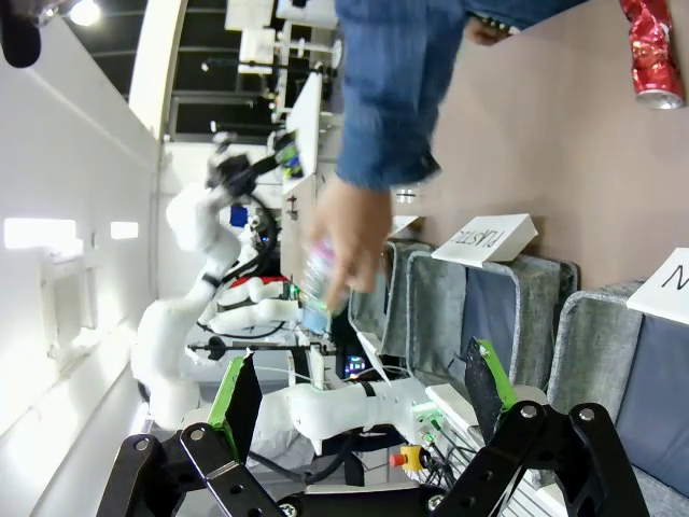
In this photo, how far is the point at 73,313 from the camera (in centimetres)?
253.1

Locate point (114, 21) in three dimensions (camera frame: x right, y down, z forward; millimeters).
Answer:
(-3434, -3660, 4319)

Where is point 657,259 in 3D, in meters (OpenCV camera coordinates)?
(0.311, -0.007, 0.303)

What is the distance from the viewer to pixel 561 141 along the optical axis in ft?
1.406

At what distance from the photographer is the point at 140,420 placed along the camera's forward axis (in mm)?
3967

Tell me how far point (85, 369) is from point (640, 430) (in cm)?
338.4

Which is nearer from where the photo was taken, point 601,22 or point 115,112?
point 601,22

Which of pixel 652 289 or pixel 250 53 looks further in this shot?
pixel 250 53

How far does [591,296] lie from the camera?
0.930ft

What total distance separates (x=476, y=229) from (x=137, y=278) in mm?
4741

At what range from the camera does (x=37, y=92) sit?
5.703ft

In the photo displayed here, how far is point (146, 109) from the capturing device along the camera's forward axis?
489.5 cm

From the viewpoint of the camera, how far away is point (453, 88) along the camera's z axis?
2.183 ft

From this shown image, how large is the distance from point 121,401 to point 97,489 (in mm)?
1163

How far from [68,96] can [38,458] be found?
2483 mm

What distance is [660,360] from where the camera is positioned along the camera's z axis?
28.8cm

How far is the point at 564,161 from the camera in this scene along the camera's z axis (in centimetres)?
42.7

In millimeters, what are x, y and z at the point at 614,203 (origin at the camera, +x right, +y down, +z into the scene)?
(296, -69, 357)

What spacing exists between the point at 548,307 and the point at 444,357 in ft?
1.011

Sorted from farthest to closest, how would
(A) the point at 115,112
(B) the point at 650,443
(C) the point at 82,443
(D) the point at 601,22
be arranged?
(A) the point at 115,112
(C) the point at 82,443
(D) the point at 601,22
(B) the point at 650,443

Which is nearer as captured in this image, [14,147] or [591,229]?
[591,229]

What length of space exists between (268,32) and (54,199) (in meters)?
3.930

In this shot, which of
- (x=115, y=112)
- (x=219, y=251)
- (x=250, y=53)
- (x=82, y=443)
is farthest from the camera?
(x=250, y=53)
